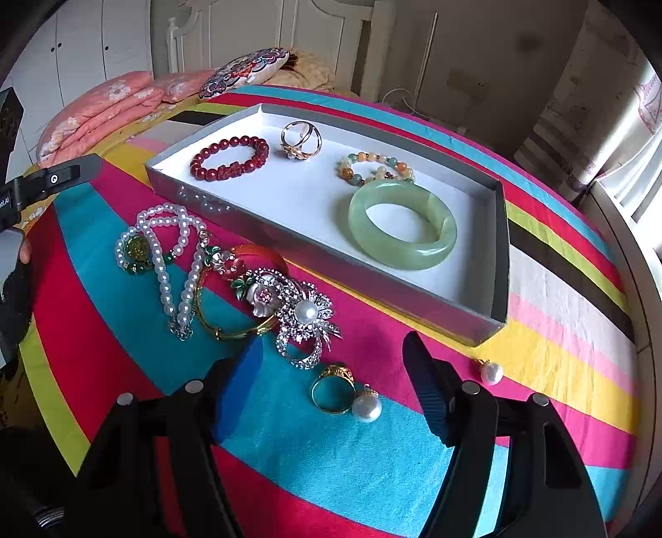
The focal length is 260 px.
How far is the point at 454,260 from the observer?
170mm

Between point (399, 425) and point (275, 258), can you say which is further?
point (275, 258)

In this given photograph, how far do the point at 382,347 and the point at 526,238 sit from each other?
205 mm

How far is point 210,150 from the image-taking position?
221 millimetres

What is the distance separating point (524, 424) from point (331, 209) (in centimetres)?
17.6

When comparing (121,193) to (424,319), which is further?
(121,193)

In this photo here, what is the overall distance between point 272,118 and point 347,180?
149mm

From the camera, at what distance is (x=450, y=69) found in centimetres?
66.7

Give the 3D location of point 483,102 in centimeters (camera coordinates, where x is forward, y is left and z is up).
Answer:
(69.6, -58.8, 67.0)

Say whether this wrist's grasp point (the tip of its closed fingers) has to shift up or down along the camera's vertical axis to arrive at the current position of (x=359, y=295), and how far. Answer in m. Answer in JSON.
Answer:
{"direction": "up", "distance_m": 0.024}

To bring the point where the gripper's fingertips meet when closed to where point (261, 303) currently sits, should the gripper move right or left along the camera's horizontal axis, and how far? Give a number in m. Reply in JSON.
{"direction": "left", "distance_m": 0.037}

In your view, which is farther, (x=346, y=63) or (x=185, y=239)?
(x=346, y=63)

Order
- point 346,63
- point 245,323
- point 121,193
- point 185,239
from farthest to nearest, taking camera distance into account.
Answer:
point 346,63 > point 121,193 > point 185,239 > point 245,323

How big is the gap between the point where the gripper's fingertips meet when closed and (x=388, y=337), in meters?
0.03

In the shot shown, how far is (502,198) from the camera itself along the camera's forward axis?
0.18 m

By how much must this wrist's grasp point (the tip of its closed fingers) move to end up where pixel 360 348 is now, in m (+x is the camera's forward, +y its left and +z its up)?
(0.001, -0.014, -0.003)

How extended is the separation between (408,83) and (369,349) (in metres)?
1.08

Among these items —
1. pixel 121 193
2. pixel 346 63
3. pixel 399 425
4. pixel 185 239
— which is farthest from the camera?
pixel 346 63

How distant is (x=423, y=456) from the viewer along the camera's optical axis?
0.10 meters

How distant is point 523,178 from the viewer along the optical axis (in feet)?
0.99

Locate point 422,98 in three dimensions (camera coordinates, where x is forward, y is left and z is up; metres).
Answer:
(0.814, -0.364, 0.718)

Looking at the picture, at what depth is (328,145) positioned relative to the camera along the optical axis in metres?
0.25

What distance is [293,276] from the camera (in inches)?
5.97

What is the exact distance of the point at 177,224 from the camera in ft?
0.55

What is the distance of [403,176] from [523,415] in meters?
0.21

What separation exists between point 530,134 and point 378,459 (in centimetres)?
90.5

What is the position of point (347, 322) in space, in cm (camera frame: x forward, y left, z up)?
(13.8, -0.8, -2.6)
